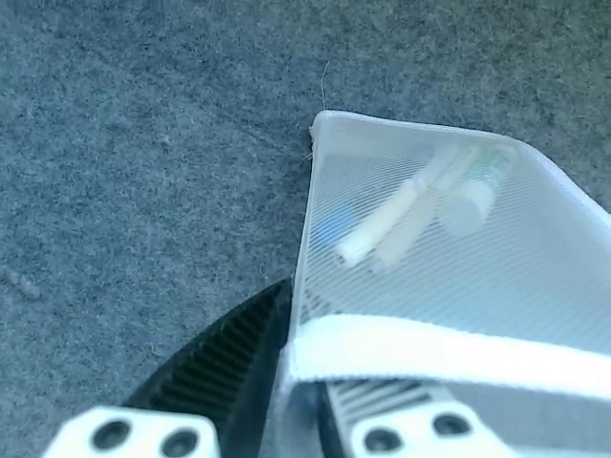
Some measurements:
Q: Which one's further back, pixel (146, 98) or pixel (166, 384)?
A: pixel (146, 98)
Q: What's the z-distance of pixel (232, 139) from the camera? Use cm. Digits only.
A: 28.7
Q: For this image, determine the depth of pixel (19, 395). Use cm. Digits only.
A: 27.9
Q: Tell me the distance from the camera to pixel (161, 16). Use cm. Digits only.
A: 28.6
Q: What distance is pixel (174, 312) from the camera at? Use cm. Digits only.
A: 28.5
Q: Need depth of pixel (457, 151) from the camera. Use cm. Digits only.
A: 26.8
Q: I need the actual distance from pixel (457, 151) to pixel (166, 384), not the on-screen one. Use cm. Digits only.
A: 23.2
